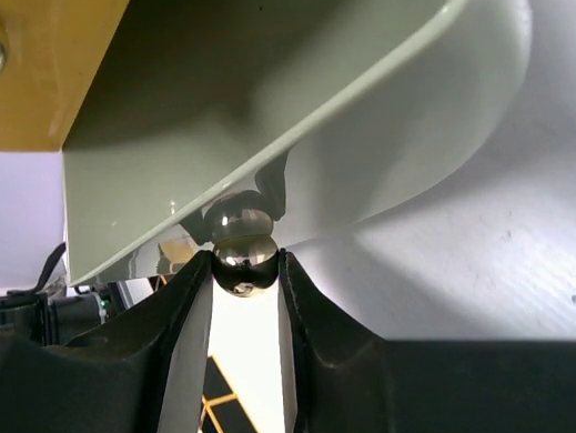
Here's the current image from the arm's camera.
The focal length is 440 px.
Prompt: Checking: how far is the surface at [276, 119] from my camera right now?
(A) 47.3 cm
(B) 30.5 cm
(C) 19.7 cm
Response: C

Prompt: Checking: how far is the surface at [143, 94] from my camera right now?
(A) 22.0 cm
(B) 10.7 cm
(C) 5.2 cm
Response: A

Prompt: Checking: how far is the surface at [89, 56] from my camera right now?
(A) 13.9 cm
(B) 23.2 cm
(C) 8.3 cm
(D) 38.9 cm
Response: A

